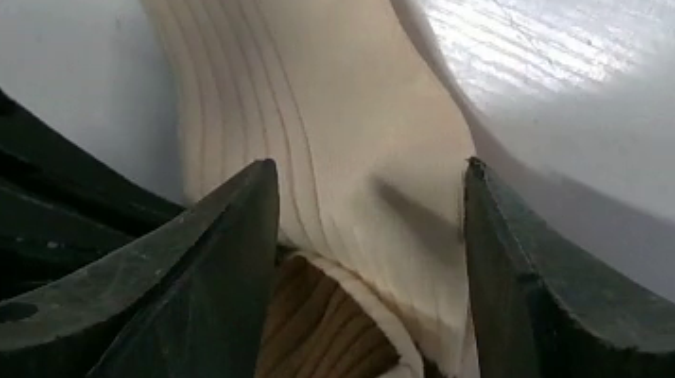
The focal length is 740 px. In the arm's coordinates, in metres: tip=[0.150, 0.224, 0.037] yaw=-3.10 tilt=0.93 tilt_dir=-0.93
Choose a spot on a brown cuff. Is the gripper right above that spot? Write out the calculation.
Brown cuff: at (324, 350)
Spot straight below the gripper: (433, 160)
Gap right in the picture ≈ -0.016 m
Gap up in the picture ≈ -0.042 m
Picture right, in the arm's axes = (cos(yaw), sin(yaw)) = (cos(-3.10), sin(-3.10)) = (-0.999, -0.042)
Picture up, in the arm's axes = (-sin(yaw), cos(yaw)) = (0.042, -0.999)
Move = gap right * picture right + gap up * picture up = -0.016 * (-0.999, -0.042) + (-0.042) * (0.042, -0.999) = (0.014, 0.043) m
Goal = tip + move = (0.150, 0.224) + (0.014, 0.043) = (0.164, 0.267) m
Distance to move = sqrt(0.014^2 + 0.043^2) = 0.045 m
Lined up (within 0.02 m)? 0.045 >= 0.02, so no
